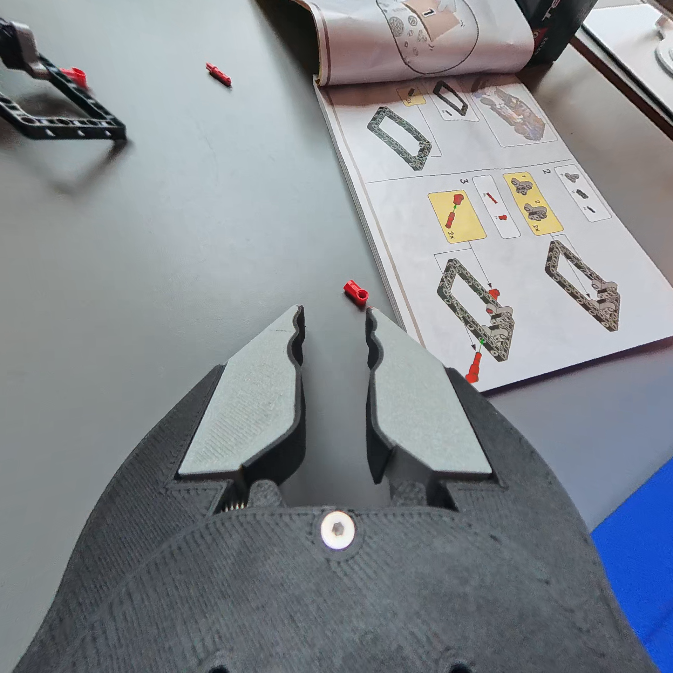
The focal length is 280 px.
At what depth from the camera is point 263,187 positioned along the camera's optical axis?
194mm

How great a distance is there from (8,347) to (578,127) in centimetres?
44.6

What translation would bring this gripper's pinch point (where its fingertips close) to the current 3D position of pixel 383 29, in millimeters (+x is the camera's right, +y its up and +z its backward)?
(34, 204, -48)

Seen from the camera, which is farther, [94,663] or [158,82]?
[158,82]

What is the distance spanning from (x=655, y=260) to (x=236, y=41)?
1.245 ft

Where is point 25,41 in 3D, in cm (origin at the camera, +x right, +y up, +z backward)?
(-18.4, 17.4, -16.7)

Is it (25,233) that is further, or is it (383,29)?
(383,29)

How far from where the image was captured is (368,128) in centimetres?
21.7

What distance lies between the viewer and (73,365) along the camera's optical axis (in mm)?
144

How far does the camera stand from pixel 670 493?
0.456 ft

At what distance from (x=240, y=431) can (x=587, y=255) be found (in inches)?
9.96

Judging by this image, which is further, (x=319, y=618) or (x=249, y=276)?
(x=249, y=276)

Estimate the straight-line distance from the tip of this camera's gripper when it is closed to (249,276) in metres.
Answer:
0.06

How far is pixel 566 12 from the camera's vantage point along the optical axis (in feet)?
0.79

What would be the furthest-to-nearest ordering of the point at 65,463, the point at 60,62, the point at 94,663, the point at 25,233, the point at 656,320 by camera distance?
the point at 60,62, the point at 656,320, the point at 25,233, the point at 65,463, the point at 94,663

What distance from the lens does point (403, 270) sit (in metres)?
0.18

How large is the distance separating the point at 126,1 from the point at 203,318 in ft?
1.00

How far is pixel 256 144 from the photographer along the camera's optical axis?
8.10 inches

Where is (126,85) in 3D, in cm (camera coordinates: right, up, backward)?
(-15.6, 18.7, -21.0)

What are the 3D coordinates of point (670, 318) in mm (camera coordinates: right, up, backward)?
(221, 12, -187)

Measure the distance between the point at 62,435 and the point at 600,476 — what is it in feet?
0.91

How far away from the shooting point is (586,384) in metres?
0.17

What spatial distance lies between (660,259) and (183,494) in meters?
0.33

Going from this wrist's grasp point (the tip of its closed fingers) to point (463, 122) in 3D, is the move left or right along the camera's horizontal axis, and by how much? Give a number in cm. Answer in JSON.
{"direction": "right", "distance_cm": 10.4}

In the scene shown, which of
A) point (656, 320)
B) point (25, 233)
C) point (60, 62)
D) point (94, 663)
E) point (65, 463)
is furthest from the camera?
point (60, 62)

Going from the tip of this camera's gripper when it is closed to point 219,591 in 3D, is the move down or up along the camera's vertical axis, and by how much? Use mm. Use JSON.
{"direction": "down", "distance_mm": 53}

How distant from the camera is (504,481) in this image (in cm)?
6.2
